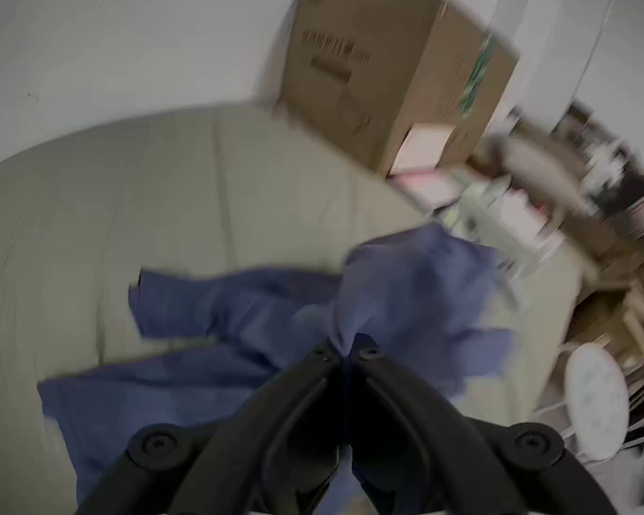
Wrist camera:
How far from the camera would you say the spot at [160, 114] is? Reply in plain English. It's roughly 67.5 cm from the lens.
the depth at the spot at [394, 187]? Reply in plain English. 62.3 cm, roughly.
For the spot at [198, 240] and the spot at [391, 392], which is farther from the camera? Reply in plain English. That's the spot at [198, 240].
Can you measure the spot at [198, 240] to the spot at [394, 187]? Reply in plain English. I'd say 46.4 cm.
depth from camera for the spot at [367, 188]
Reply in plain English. Approximately 59.6 cm.
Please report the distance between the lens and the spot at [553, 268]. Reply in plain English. Roughly 54.9 cm.
